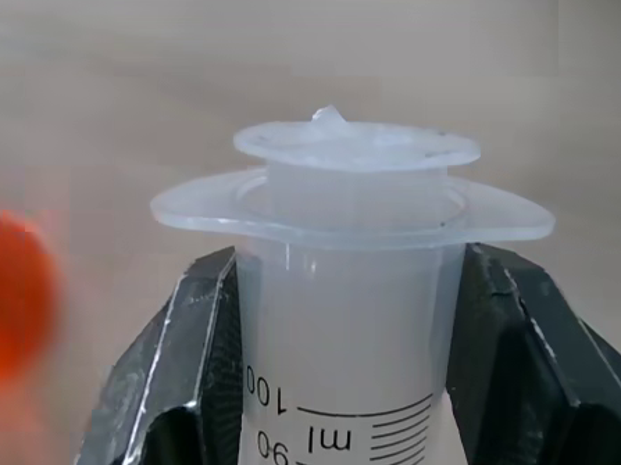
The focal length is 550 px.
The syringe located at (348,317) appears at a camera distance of 3.1 in.
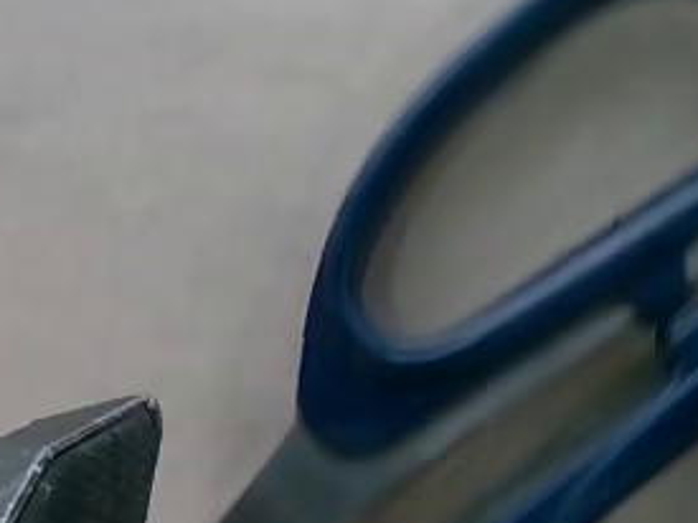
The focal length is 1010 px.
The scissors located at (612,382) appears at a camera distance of 4.4 in.
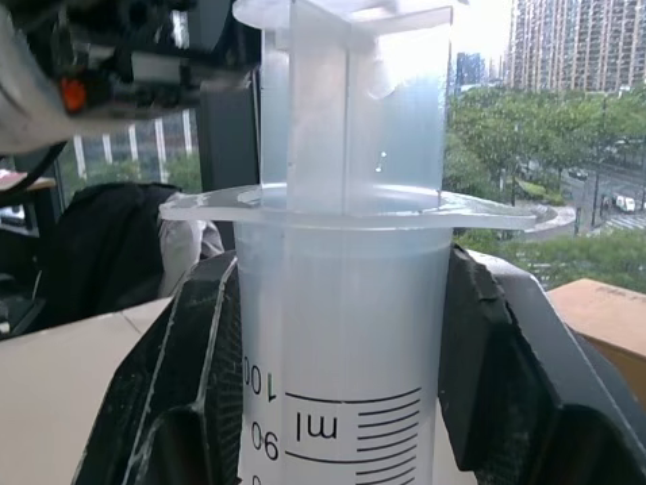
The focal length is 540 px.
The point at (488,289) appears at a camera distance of 3.0 in.
